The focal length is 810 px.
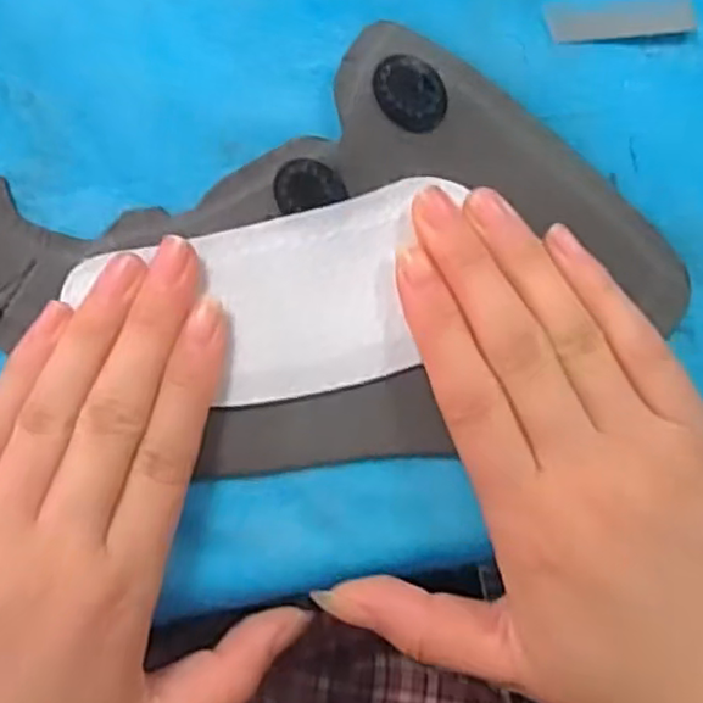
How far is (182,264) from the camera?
23.2cm

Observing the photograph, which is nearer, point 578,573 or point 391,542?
point 578,573

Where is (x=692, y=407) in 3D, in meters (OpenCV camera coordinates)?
(0.095, 0.015, 0.227)

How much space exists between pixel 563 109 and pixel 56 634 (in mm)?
202

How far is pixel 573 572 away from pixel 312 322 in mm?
100

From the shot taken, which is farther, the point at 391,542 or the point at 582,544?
the point at 391,542

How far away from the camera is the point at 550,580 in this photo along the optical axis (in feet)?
0.748

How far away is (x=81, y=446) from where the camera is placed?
8.84 inches

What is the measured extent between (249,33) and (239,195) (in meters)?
0.050

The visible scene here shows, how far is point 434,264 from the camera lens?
9.11 inches

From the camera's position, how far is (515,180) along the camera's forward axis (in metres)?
0.240

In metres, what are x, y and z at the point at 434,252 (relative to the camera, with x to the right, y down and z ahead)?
(0.024, -0.029, 0.232)

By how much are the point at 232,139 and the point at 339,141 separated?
1.33 inches

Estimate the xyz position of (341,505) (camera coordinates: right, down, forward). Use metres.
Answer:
(-0.003, 0.045, 0.250)

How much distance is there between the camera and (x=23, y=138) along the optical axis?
0.239 m

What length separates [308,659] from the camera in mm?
351

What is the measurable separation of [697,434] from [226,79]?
0.170m

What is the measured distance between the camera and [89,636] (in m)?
0.221

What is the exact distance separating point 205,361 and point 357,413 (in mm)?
47

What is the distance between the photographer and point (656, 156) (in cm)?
24.1
